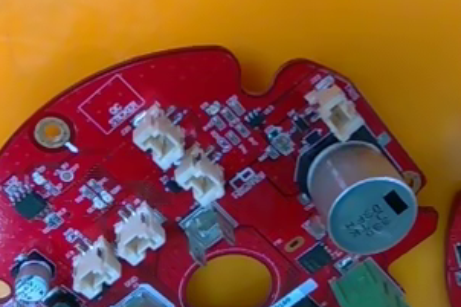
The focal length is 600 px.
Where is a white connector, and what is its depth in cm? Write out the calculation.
Pixel: (165, 142)
Edge pixels: (138, 117), (181, 159)
Span in the image = sqrt((181 - 138)**2 + (159 - 117)**2) = 60 px
Actual span ~ 1.1 cm
Distance = focal length * actual span / span in the image = 600 * 1.1 / 60 = 11.0 cm
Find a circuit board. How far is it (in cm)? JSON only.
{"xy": [77, 170], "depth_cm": 11.5}
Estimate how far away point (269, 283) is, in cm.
13.1
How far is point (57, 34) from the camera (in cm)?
11.5
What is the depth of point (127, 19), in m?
0.114
